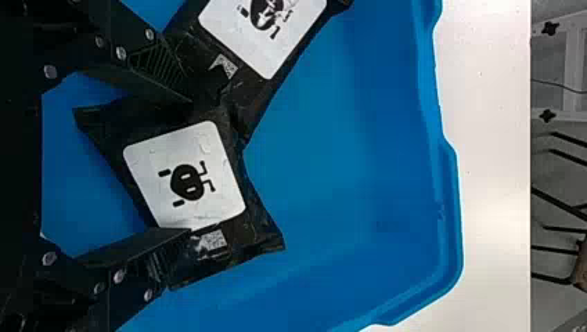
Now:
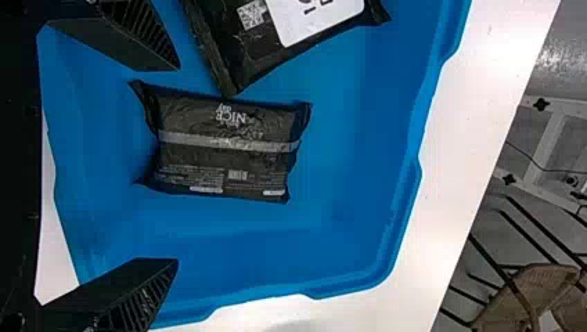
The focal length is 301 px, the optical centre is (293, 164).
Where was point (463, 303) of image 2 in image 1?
[552, 260]
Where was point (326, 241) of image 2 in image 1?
[379, 256]
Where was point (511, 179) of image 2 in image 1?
[549, 114]
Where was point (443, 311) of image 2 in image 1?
[536, 276]
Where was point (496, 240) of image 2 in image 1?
[559, 181]
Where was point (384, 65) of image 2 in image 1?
[370, 56]
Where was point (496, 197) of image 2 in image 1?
[538, 137]
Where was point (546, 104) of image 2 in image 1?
[555, 26]
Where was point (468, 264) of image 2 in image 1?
[540, 218]
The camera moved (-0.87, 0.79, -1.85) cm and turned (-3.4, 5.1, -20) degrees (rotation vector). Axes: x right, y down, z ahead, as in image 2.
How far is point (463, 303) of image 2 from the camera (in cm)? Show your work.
Match in image 1: (552, 260)
Lens distortion: small
With the camera's turn undone = (552, 260) rotated by (3.4, -5.1, 20) degrees = (464, 307)
Parallax in y = 307 - 303 = 4 px, too small to triangulate
Estimated depth: about 193.8 cm
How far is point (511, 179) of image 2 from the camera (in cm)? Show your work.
Match in image 1: (549, 114)
Lens distortion: small
With the camera's turn undone = (549, 114) rotated by (3.4, -5.1, 20) degrees = (511, 181)
Parallax in y = 181 - 179 = 2 px, too small to triangulate
Estimated depth: about 104.4 cm
